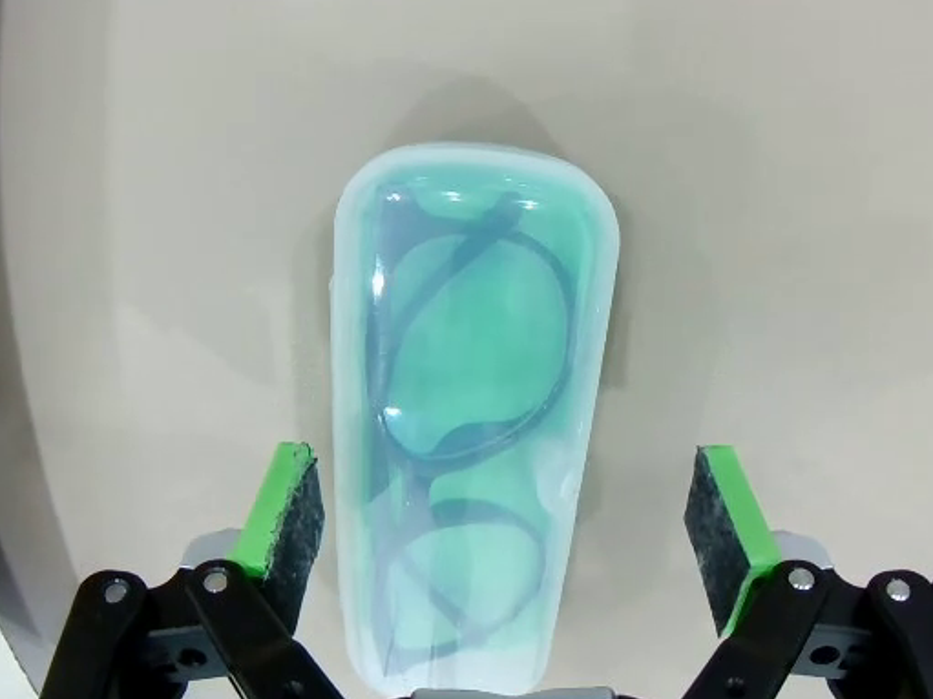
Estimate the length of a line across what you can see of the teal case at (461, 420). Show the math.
Actual size ≈ 6.7 cm
Opposite edges: (330, 413), (591, 428)
Size in the image = sqrt((591 - 330)^2 + (428 - 413)^2) = 261 px
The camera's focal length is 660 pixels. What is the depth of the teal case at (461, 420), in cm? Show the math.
Distance from the camera = focal length * actual size / size in the image = 660 * 6.7 / 261 = 16.9 cm
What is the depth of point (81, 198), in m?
0.152
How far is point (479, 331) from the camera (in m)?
0.151
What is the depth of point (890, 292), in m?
0.172
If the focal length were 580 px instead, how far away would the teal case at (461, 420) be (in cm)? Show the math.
Distance from the camera = focal length * actual size / size in the image = 580 * 6.7 / 261 = 14.9 cm
